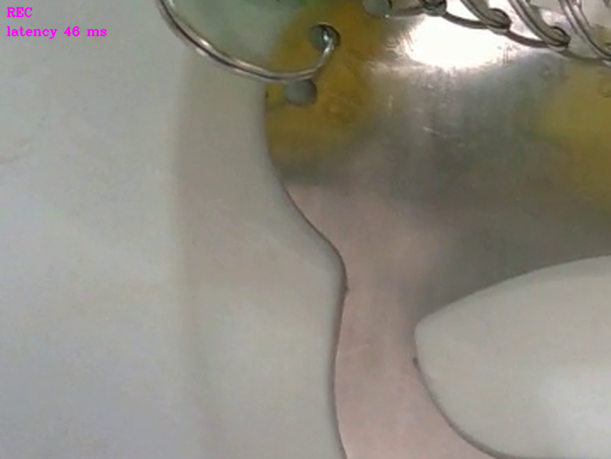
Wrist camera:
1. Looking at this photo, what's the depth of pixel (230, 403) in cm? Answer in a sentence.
The depth at pixel (230, 403) is 8.0 centimeters.
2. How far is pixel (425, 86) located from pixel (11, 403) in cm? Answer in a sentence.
A string stretched from pixel (425, 86) to pixel (11, 403) would measure 6.4 centimeters.
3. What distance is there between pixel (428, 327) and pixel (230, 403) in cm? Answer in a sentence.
Measured point to point, pixel (428, 327) and pixel (230, 403) are 2.6 centimeters apart.
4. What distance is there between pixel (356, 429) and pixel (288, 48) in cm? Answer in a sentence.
In the real scene, pixel (356, 429) and pixel (288, 48) are separated by 5.0 centimeters, point to point.
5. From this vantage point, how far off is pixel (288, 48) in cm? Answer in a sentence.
In this image, the depth of pixel (288, 48) is roughly 9.1 centimeters.
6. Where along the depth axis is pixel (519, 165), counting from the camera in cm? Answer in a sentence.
In camera coordinates, pixel (519, 165) has a depth of 9.5 centimeters.
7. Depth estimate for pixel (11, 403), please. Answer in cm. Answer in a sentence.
Looking through the camera, pixel (11, 403) is about 7.6 centimeters away.
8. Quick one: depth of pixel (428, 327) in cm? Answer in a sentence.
Pixel (428, 327) has a depth from the camera of 8.7 centimeters.
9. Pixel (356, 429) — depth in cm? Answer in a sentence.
As far as I can tell, pixel (356, 429) is 8.2 centimeters from the camera.
